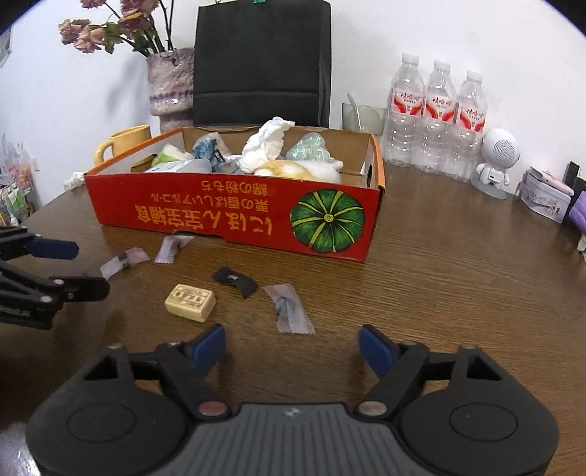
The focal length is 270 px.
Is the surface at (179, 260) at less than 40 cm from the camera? Yes
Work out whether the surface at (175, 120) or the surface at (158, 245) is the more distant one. The surface at (175, 120)
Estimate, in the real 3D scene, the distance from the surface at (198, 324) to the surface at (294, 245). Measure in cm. 10.6 cm
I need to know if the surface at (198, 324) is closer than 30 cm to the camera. Yes
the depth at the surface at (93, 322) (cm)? 16.9 cm
